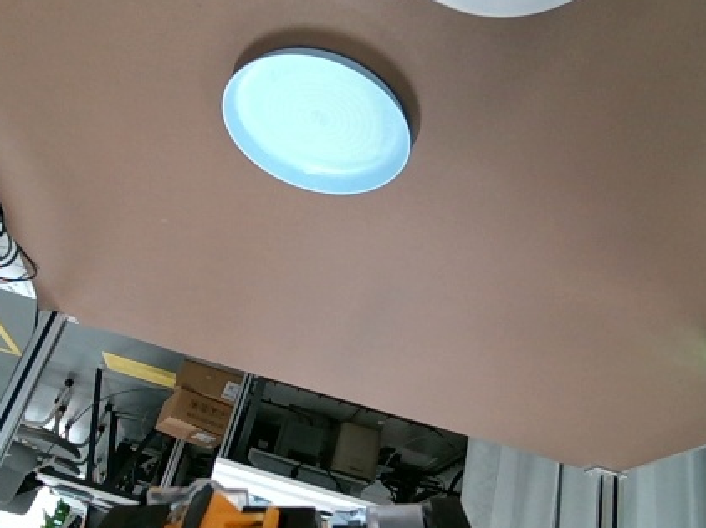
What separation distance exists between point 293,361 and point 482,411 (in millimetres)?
363

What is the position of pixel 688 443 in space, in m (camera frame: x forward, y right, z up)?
(1.124, 0.579, -0.311)

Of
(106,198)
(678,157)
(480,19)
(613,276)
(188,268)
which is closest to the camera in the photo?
(480,19)

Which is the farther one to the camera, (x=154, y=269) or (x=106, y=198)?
(x=154, y=269)

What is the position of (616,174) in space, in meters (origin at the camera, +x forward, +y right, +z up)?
(0.620, 0.247, 0.084)

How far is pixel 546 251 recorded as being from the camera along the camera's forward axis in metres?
0.74

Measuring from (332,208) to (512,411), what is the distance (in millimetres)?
613

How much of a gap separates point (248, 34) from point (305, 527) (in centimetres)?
51.6

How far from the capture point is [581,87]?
21.46 inches

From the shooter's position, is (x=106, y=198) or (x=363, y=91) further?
(x=106, y=198)

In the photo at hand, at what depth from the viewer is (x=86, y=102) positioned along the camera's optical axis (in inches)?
27.35

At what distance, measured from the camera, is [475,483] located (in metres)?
2.26

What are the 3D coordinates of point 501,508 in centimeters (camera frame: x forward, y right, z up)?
(221.0, 50.8, -84.3)

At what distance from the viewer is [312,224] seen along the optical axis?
31.62 inches

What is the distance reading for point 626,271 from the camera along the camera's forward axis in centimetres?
74.4

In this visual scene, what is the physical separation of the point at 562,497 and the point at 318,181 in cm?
193.6

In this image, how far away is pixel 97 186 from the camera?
83.6 centimetres

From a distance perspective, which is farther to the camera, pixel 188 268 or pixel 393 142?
pixel 188 268

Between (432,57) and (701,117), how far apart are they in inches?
8.91

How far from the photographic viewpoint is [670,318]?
805 mm

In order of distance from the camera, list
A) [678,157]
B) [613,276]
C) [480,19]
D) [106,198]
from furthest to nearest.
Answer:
[106,198], [613,276], [678,157], [480,19]

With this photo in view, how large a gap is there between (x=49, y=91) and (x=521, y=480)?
2052 mm

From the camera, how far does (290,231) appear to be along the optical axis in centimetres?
82.5
